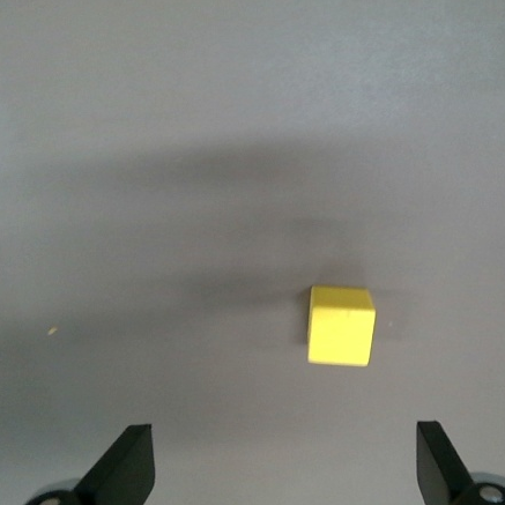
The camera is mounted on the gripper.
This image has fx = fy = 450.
[request] Needed: the hand-frame displacement taking the fingertips to the block.
[reply] 1.3 inches to the right, 0.2 inches up and 7.4 inches forward
